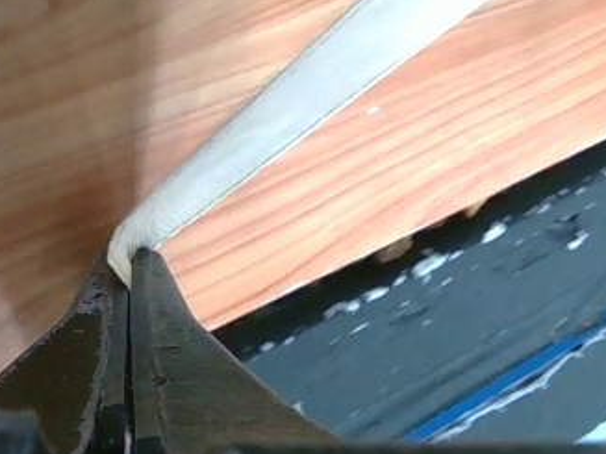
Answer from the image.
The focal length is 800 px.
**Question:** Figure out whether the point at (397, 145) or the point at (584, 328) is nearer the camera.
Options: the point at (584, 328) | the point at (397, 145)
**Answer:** the point at (397, 145)

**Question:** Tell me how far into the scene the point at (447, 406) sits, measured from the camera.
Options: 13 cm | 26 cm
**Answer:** 26 cm

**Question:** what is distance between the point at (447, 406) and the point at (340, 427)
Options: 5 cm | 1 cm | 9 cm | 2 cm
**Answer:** 5 cm

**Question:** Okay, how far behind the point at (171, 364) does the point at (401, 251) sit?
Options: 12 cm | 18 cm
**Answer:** 12 cm

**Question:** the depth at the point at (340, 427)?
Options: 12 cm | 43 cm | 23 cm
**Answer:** 23 cm

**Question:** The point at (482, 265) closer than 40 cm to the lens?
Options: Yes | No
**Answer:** Yes

